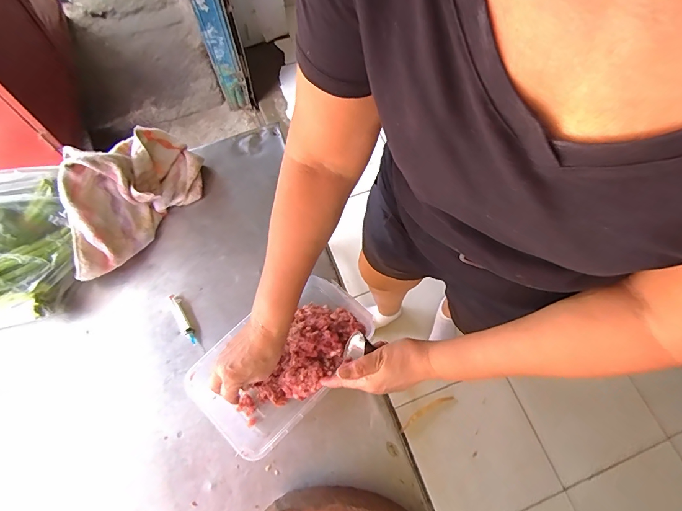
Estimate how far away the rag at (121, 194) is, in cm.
61.1
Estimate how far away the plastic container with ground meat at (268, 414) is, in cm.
54.9
